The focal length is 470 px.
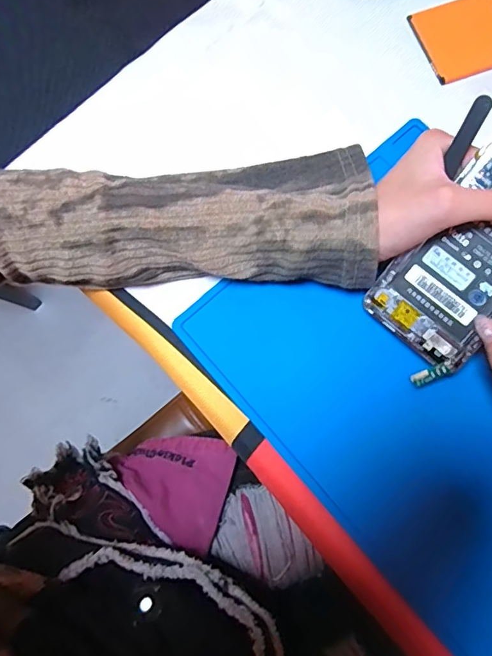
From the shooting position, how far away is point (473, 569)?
278 mm

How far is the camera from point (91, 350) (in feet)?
3.722

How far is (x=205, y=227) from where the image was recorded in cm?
27.5

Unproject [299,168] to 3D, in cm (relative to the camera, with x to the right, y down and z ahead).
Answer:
(3.7, -10.9, 31.0)

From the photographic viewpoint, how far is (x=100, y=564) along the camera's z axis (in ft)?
1.259

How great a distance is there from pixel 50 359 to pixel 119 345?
0.156 m

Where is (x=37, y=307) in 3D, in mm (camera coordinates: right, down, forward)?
(-470, -54, 1144)

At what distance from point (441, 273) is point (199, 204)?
5.78 inches

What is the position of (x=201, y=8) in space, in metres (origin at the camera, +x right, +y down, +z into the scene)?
(-0.034, -0.249, 0.355)

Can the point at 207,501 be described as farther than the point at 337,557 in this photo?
Yes

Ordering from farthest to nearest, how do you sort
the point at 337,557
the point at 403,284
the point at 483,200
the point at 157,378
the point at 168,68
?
the point at 157,378, the point at 168,68, the point at 337,557, the point at 403,284, the point at 483,200

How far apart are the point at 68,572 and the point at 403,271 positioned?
32.6 centimetres

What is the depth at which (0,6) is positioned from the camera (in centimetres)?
37.0

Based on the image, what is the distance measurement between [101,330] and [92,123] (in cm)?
82.0

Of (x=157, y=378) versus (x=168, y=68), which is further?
(x=157, y=378)

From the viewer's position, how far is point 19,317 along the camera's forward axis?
45.13 inches

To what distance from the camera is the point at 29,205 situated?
279 mm

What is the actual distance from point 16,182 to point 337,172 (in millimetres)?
190

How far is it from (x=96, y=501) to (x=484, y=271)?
0.369 metres

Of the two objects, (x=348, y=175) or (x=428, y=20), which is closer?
(x=348, y=175)

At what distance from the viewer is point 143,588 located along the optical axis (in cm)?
38.7

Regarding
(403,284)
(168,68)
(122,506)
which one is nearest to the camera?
(403,284)

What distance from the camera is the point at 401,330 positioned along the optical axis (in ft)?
0.934
